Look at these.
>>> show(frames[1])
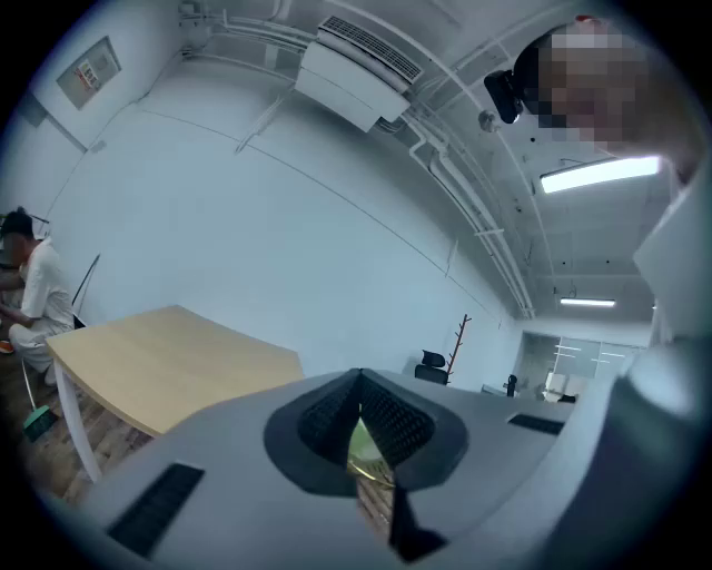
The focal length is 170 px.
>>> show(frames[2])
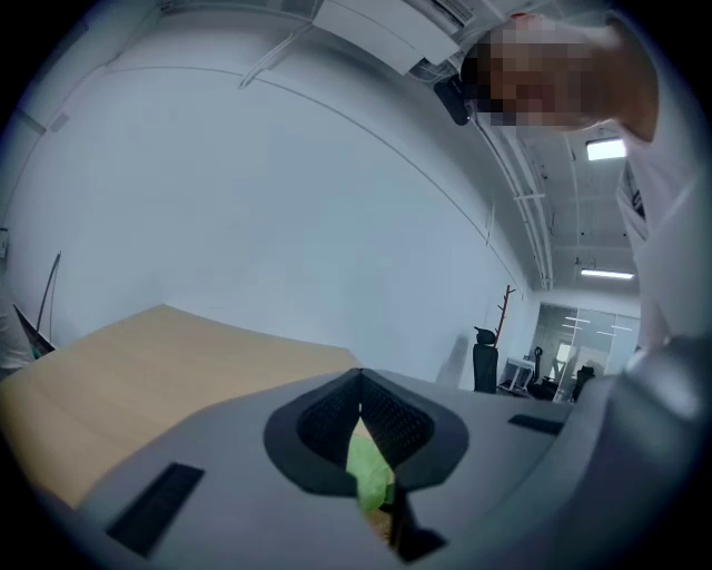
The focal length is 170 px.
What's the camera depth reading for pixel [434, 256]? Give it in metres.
1.17 m
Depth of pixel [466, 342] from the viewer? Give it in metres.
1.54 m
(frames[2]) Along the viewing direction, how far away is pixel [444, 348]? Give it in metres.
1.36 m
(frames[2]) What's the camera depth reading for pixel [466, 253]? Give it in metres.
1.37 m
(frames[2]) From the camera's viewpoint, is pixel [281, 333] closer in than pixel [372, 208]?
yes
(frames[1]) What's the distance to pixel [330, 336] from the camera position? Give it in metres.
1.32 m
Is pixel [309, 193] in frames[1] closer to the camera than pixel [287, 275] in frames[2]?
no
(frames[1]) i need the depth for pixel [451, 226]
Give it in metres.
1.99 m
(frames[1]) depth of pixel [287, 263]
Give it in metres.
1.18 m
